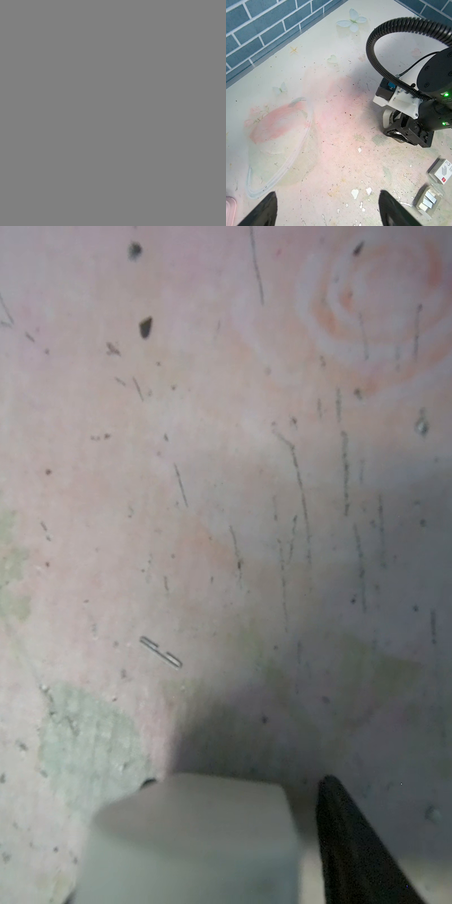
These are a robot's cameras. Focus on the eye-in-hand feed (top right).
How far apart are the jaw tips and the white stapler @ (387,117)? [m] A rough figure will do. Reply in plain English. Straight-line range from the fingertips to the white stapler @ (387,117): 0.28 metres.
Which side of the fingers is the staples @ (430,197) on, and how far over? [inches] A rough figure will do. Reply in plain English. Centering the tool tip on the staples @ (430,197) calls for a sideways translation of 10 inches right.
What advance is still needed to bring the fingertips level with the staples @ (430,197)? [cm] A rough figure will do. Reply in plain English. The approach-axis offset between the TCP and the staples @ (430,197) is 13 centimetres.
